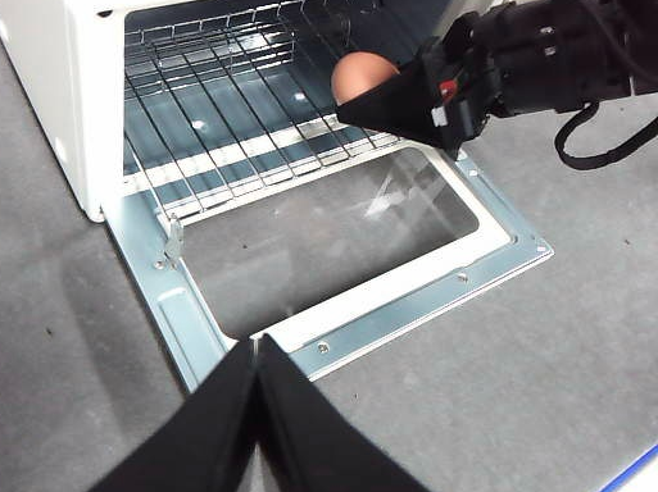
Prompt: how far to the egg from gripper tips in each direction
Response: right by 0.073 meters, then up by 0.018 meters, then forward by 0.323 meters

